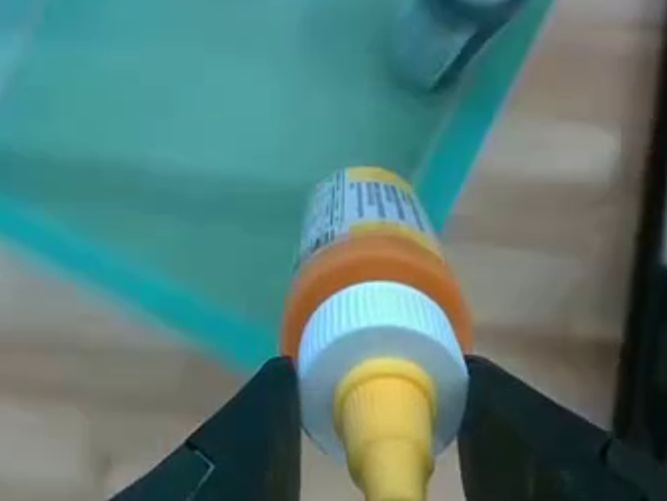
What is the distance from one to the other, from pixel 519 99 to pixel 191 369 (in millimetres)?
177

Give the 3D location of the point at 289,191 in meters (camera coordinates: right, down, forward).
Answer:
(-0.018, -0.024, 0.270)

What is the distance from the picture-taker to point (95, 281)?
0.263m

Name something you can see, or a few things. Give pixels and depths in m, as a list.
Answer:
- orange-and-yellow dropper bottle (369, 327): 0.094 m

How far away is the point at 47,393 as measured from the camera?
260mm

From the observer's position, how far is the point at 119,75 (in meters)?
0.267

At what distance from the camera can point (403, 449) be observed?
8.3 centimetres

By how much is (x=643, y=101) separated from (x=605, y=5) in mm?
44

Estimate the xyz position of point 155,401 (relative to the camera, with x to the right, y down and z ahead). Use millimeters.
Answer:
(-73, 62, 263)

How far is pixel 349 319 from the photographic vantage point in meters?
0.097

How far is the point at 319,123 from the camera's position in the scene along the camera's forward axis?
27.2cm

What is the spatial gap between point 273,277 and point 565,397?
134mm

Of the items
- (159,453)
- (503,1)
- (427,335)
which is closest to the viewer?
(427,335)

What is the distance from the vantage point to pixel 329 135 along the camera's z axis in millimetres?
272

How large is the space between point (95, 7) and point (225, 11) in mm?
53

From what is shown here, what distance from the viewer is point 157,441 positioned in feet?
0.861

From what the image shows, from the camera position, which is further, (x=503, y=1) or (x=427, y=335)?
(x=503, y=1)

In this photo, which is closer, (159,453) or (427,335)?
(427,335)
